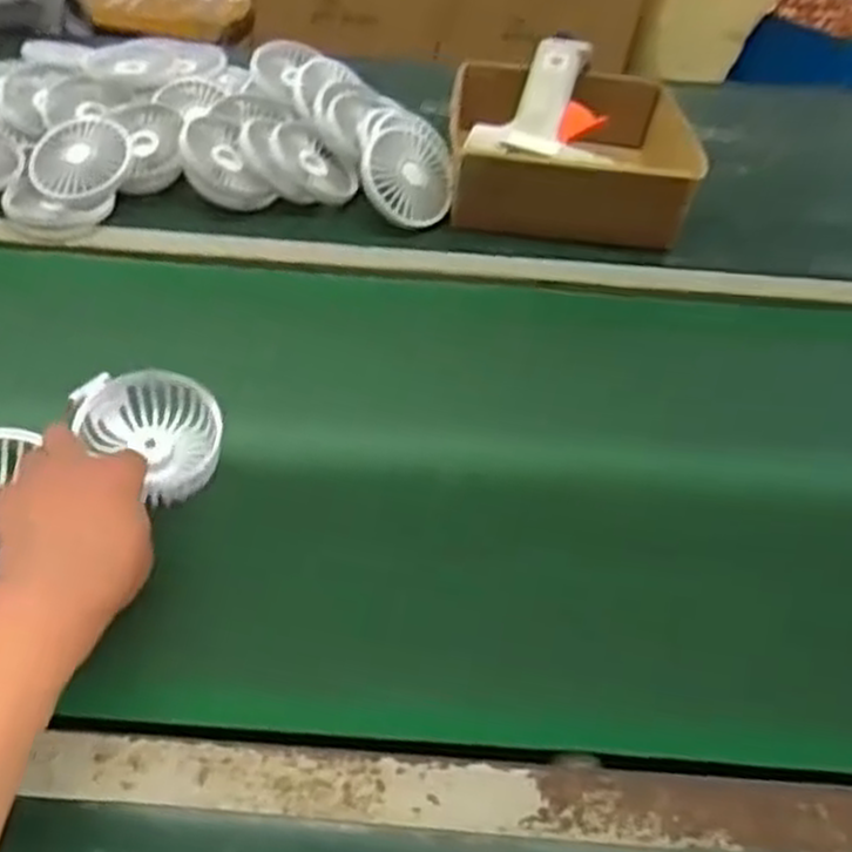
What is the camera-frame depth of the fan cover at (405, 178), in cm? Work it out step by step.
Edge pixels: (405, 113), (405, 229)
Physical size parallel to the image plane ≈ 10.0 cm
Size in pixels = 229 − 113 = 116 px
Focal length ≈ 920 px
Distance from the camera = focal length × physical size ÷ size in pixels = 920 × 10.0 ÷ 116 = 79.3 cm
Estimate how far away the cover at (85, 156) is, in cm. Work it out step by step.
Edge pixels: (27, 162), (131, 161)
Physical size parallel to the image plane ≈ 8.9 cm
Size in pixels = √((131 − 27)² + (162 − 161)²) = 104 px
Distance from the camera = focal length × physical size ÷ size in pixels = 920 × 8.9 ÷ 104 = 78.7 cm
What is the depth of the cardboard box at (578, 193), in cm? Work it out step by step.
Edge pixels: (450, 140), (709, 164)
Physical size parallel to the image plane ≈ 23.7 cm
Size in pixels = √((709 − 450)² + (164 − 140)²) = 260 px
Distance from the camera = focal length × physical size ÷ size in pixels = 920 × 23.7 ÷ 260 = 83.9 cm
